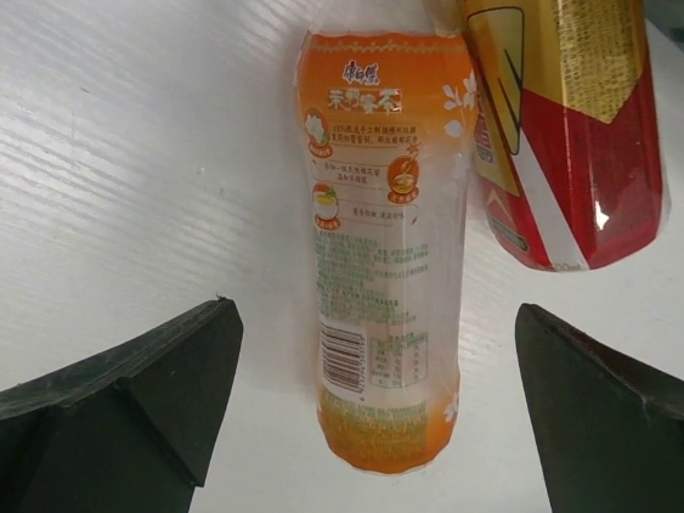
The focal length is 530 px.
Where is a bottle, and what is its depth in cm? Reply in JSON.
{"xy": [386, 112], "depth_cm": 16.4}
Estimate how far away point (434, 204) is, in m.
0.184
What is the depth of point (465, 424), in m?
0.317
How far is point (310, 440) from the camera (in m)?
0.285
